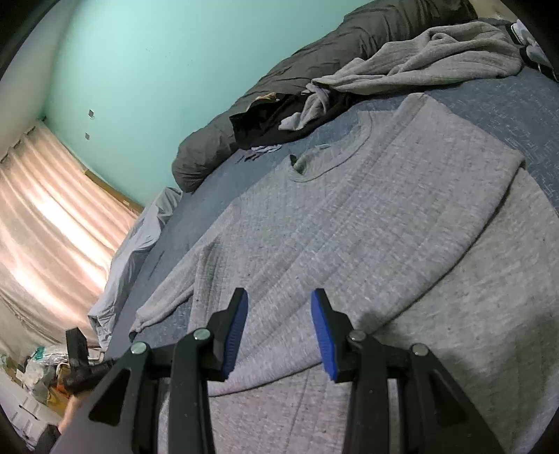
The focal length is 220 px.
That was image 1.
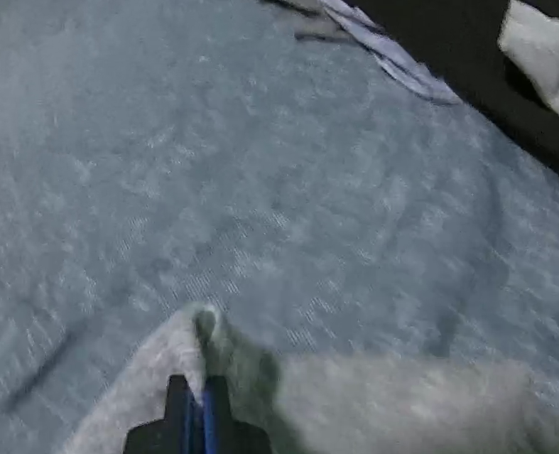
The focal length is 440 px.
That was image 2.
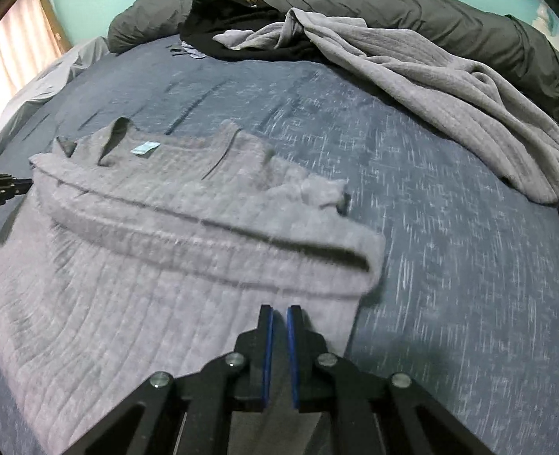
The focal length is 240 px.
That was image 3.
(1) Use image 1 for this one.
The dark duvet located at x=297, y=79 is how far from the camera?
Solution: 63.8 centimeters.
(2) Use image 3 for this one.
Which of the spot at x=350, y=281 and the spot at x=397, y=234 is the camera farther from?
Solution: The spot at x=397, y=234.
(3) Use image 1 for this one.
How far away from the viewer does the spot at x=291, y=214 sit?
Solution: 29.4 centimeters.
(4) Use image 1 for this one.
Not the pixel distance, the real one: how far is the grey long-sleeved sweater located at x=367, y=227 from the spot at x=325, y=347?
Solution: 13.8 centimeters.
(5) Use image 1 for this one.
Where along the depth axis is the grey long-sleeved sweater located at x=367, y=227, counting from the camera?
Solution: 18.5 centimeters.
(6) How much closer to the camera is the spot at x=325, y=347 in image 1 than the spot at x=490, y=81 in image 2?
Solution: 15.1 centimeters.
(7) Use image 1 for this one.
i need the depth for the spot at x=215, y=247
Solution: 35.7 centimeters.
